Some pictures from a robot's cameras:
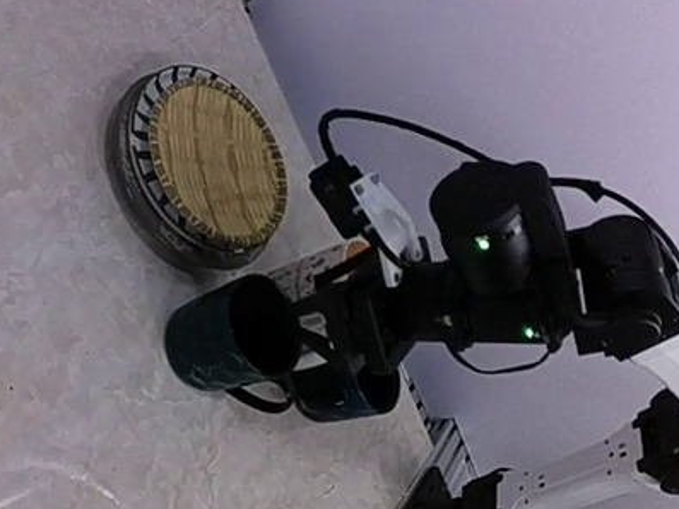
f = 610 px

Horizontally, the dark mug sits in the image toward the left.
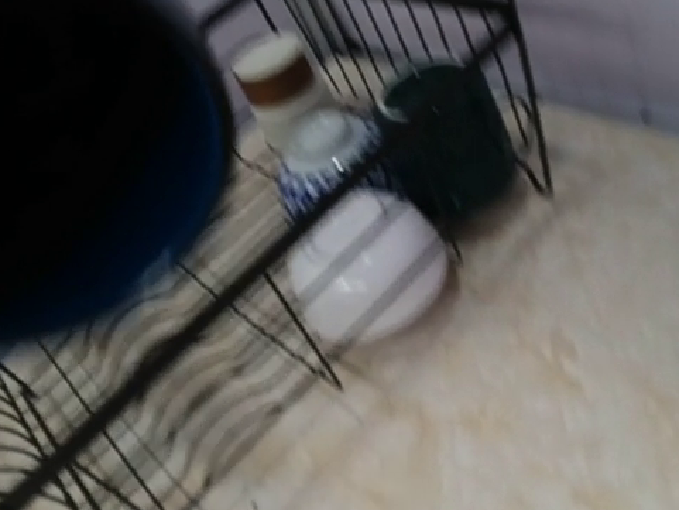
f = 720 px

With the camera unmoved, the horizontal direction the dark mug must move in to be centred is left.
